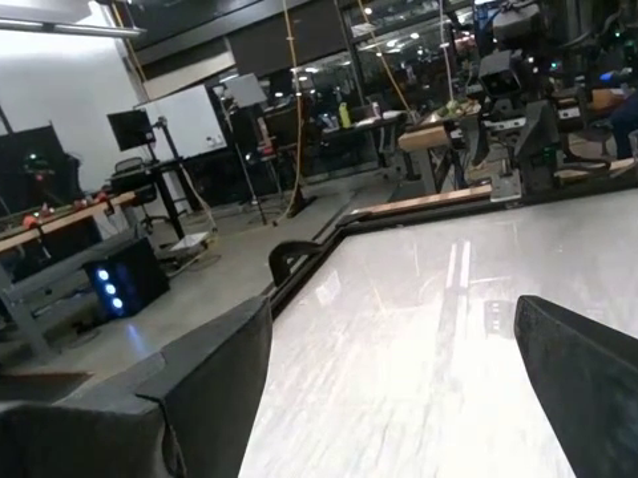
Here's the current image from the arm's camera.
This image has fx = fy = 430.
the point at (84, 367) range from camera (feet) = 9.4
depth of the point at (311, 101) (feet) = 15.9
deeper object, the point at (51, 84) vs the point at (7, 201) = point at (51, 84)
the point at (124, 215) or the point at (495, 193) in front = point at (495, 193)
distance from camera to the point at (32, 327) (feet) = 10.3
